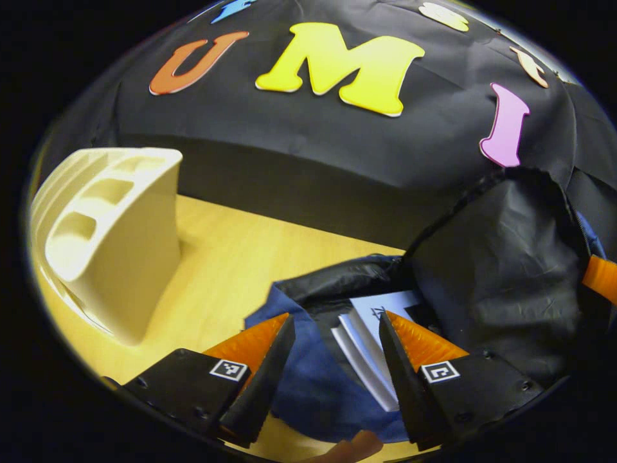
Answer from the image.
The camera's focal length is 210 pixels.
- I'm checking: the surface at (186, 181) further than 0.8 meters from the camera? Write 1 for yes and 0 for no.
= 0
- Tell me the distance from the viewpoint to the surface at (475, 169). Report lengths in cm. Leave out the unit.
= 33.8
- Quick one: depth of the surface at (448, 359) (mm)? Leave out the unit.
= 65
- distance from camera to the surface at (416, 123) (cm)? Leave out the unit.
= 33.3
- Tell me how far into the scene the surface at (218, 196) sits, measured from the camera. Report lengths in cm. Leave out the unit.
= 50.1
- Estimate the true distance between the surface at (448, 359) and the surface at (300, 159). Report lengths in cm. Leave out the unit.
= 44.3
